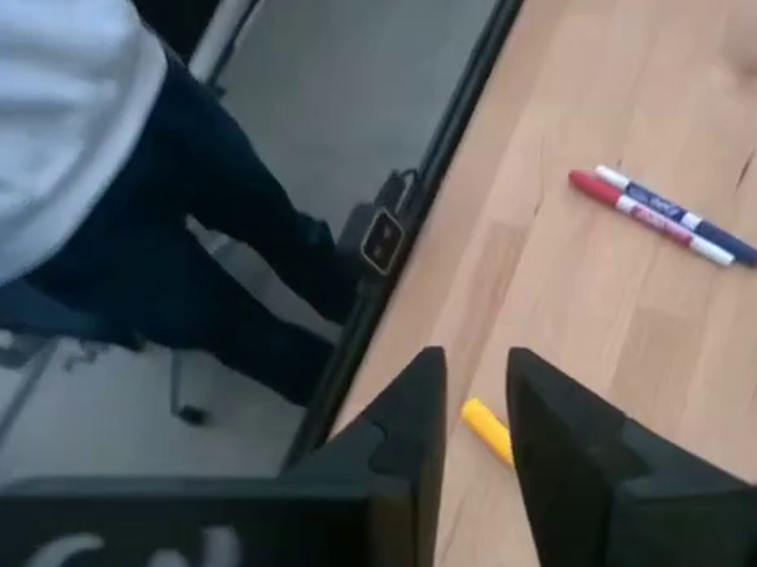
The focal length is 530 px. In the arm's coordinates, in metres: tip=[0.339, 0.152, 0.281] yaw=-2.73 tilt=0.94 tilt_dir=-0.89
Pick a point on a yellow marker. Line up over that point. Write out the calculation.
Yellow marker: at (479, 416)
Where the gripper would land: (589, 526)
Gap right in the picture ≈ -0.061 m
Gap up in the picture ≈ 0.069 m
Picture right, in the arm's axes = (cos(yaw), sin(yaw)) = (cos(-2.73), sin(-2.73)) = (-0.916, -0.400)
Picture up, in the arm's axes = (-sin(yaw), cos(yaw)) = (0.400, -0.916)
Move = gap right × picture right + gap up × picture up = -0.061 × (-0.916, -0.400) + 0.069 × (0.400, -0.916) = (0.083, -0.039) m
Target = tip + move = (0.339, 0.152) + (0.083, -0.039) = (0.422, 0.113) m
Length of the move = √(0.083² + (-0.039)²) = 0.092 m
Lined up before moving (within 0.02 m)? 0.092 ≥ 0.02, so no
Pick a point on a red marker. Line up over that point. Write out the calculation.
Red marker: at (595, 186)
Where the gripper would land: (589, 526)
Gap right in the picture ≈ 0.040 m
Gap up in the picture ≈ 0.239 m
Picture right, in the arm's axes = (cos(yaw), sin(yaw)) = (cos(-2.73), sin(-2.73)) = (-0.916, -0.400)
Picture up, in the arm's axes = (-sin(yaw), cos(yaw)) = (0.400, -0.916)
Move = gap right × picture right + gap up × picture up = 0.040 × (-0.916, -0.400) + 0.239 × (0.400, -0.916) = (0.059, -0.235) m
Target = tip + move = (0.339, 0.152) + (0.059, -0.235) = (0.398, -0.083) m
Length of the move = √(0.059² + (-0.235)²) = 0.242 m
Lined up before moving (within 0.02 m)? 0.242 ≥ 0.02, so no
